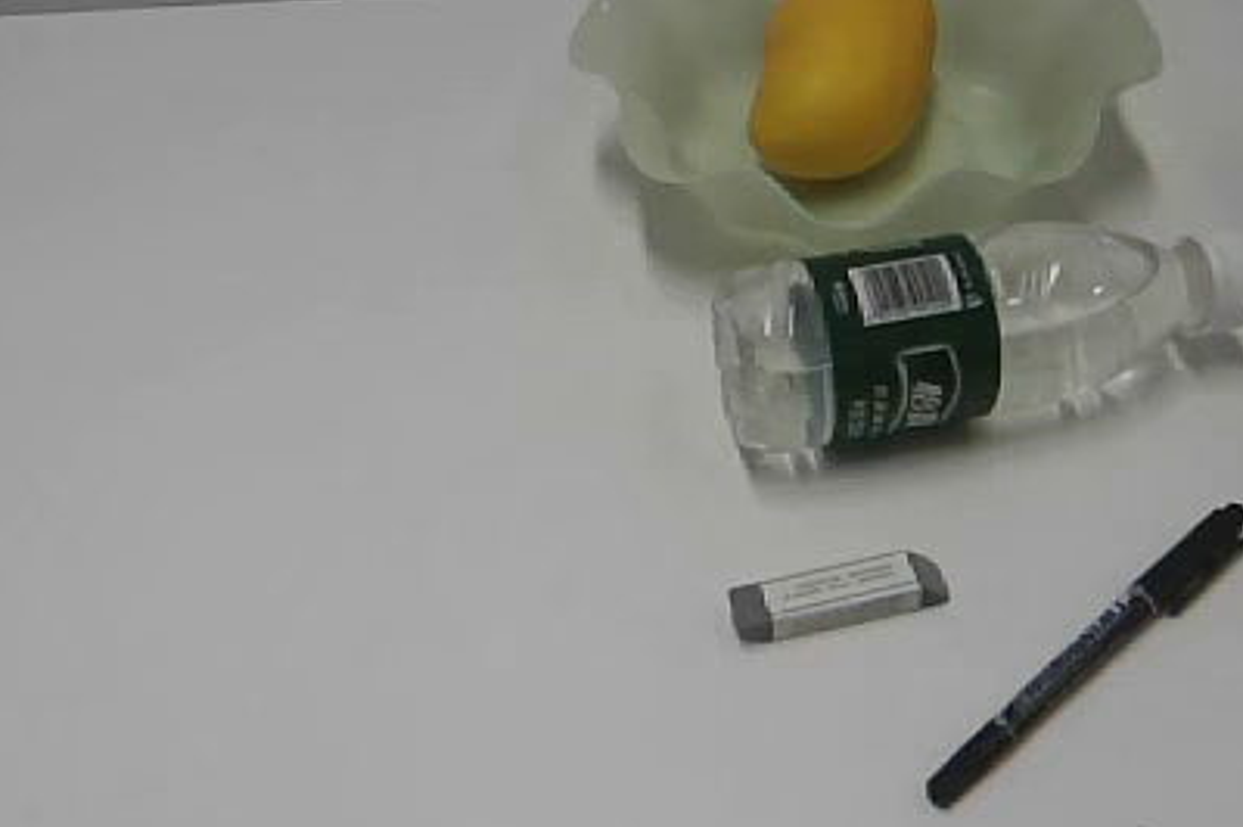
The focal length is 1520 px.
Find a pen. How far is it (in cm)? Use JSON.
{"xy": [1089, 651], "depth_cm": 42.9}
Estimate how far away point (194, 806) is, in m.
0.41
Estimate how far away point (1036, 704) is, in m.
0.42
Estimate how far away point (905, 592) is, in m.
0.45
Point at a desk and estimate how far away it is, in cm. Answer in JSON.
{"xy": [191, 492], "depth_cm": 49.0}
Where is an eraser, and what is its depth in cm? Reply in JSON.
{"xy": [840, 592], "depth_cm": 44.4}
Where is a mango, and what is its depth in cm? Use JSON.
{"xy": [846, 66], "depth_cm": 55.5}
